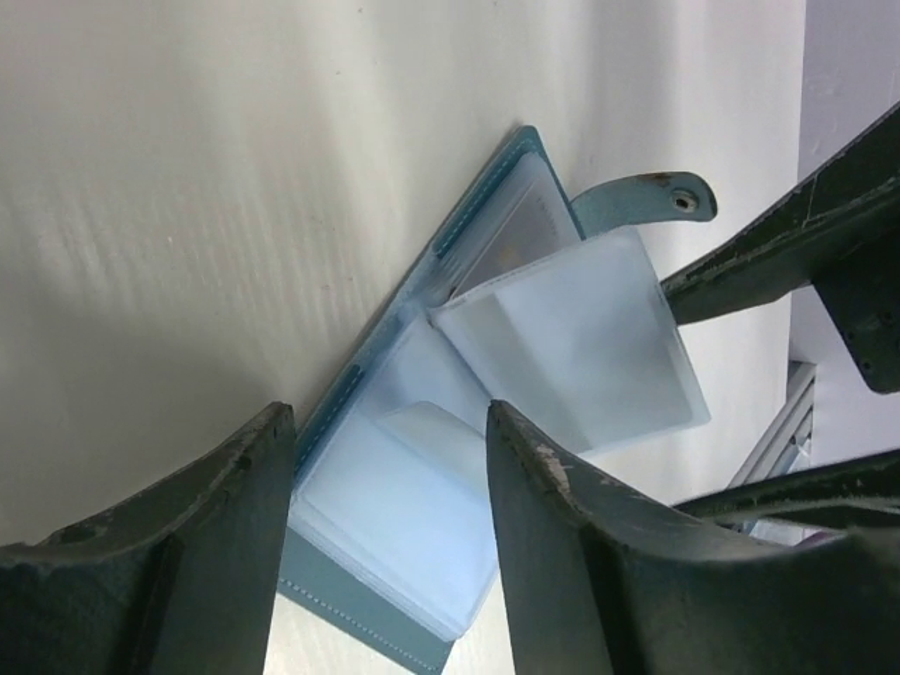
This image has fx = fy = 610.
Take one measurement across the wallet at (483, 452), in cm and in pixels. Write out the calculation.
Real size ≈ 18.2 cm
Edge pixels: (355, 637), (678, 173)
Size in pixels = √((678 − 355)² + (637 − 173)²) = 565 px
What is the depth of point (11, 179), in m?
0.106
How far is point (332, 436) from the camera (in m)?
0.153
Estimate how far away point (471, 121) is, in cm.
18.5
